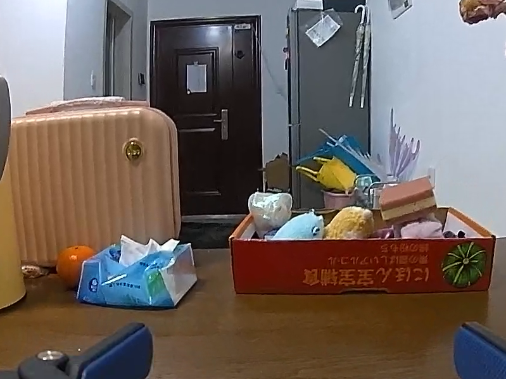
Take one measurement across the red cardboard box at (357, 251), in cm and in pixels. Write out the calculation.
Actual size ≈ 32.4 cm
Edge pixels: (231, 254), (493, 249)
Size in the image = √((493 - 231)² + (254 - 249)²) = 262 px
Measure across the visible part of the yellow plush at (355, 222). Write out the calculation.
Actual size ≈ 5.9 cm
Edge pixels: (330, 222), (373, 222)
Size in the image = 373 - 330 = 43 px
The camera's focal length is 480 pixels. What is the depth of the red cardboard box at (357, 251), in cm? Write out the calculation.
Distance from the camera = focal length · actual size / size in the image = 480 · 32.4 / 262 = 59.4 cm
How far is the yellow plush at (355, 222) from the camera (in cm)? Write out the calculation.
Distance from the camera = focal length · actual size / size in the image = 480 · 5.9 / 43 = 65.9 cm
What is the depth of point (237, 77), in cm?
479.9
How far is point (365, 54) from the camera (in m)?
3.166
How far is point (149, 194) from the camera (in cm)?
64.4
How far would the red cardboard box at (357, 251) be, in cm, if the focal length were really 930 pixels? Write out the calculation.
Distance from the camera = focal length · actual size / size in the image = 930 · 32.4 / 262 = 115.0 cm
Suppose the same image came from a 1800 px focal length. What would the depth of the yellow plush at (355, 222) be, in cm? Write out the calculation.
Distance from the camera = focal length · actual size / size in the image = 1800 · 5.9 / 43 = 247.0 cm
